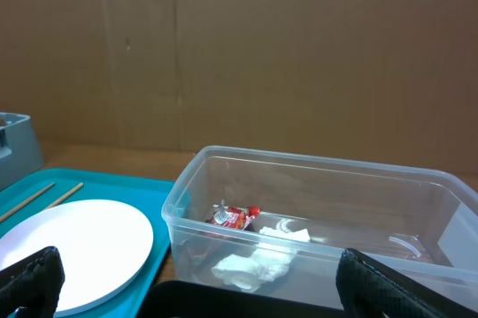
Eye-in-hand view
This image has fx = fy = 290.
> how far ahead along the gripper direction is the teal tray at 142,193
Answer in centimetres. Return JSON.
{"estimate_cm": 34.0}
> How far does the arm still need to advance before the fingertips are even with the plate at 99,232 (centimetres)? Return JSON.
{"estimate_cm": 23.0}
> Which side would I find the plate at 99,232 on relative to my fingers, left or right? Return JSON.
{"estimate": "left"}
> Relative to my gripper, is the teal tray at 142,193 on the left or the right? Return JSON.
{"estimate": "left"}
